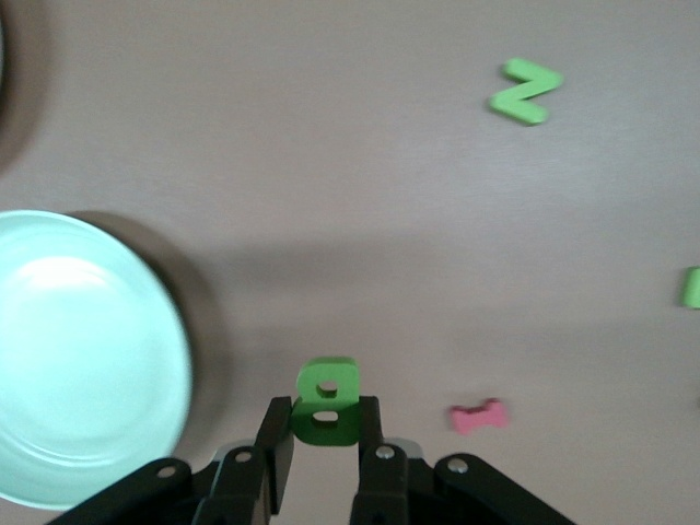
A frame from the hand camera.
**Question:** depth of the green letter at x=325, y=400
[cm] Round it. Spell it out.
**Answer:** fifteen centimetres

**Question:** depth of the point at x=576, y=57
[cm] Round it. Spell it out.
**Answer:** twenty-five centimetres

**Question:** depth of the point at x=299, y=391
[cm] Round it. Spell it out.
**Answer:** fifteen centimetres

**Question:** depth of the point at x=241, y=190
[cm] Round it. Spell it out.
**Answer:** twenty-seven centimetres

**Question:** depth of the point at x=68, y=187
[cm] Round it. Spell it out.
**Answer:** twenty-eight centimetres

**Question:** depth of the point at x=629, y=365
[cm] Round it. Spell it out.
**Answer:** twenty-six centimetres

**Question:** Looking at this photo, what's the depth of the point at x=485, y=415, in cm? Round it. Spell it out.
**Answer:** twenty-seven centimetres

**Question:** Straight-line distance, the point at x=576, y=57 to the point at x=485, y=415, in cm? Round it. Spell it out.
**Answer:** twenty-two centimetres

